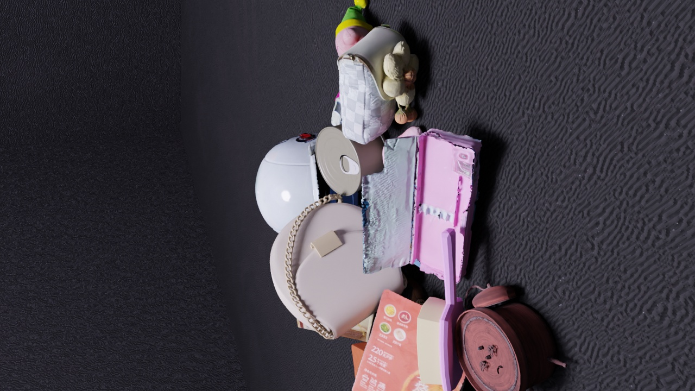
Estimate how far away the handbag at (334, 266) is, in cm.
86.2
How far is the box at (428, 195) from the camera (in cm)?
69.7
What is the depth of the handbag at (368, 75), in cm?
78.4
